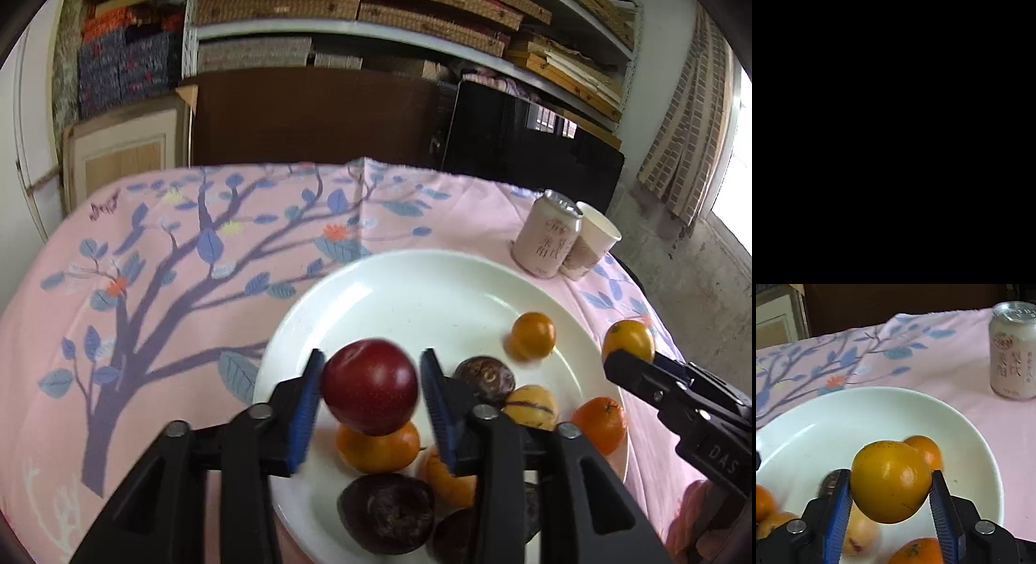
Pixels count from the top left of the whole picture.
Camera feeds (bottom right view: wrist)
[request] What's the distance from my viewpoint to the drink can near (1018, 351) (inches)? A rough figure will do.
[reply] Depth: 9 inches.
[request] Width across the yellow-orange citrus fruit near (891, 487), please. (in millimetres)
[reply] It's about 36 millimetres across.
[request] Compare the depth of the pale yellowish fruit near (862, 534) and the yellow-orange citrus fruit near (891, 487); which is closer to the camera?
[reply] The yellow-orange citrus fruit, it seems.
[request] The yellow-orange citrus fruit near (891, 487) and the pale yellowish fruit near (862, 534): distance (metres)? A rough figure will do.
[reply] Looks like 0.07 metres.
